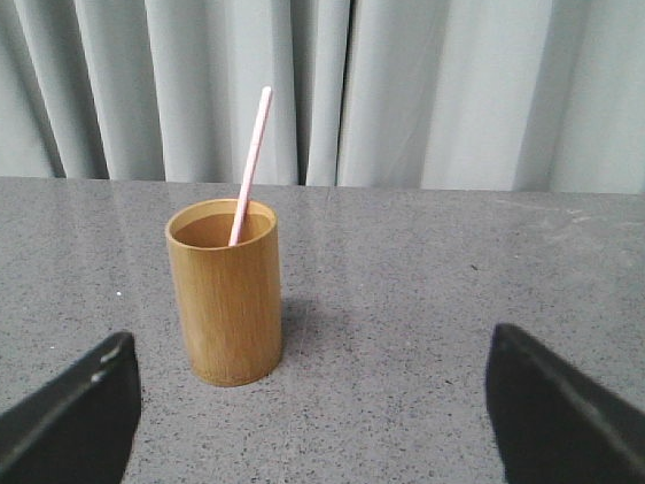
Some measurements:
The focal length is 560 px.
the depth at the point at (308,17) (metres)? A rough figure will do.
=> 0.69
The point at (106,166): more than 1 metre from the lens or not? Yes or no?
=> no
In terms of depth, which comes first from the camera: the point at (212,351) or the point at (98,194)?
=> point at (212,351)
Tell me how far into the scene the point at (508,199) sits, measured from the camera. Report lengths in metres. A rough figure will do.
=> 0.74
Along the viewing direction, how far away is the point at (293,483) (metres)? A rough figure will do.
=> 0.38
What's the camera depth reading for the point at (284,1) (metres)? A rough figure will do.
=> 0.67
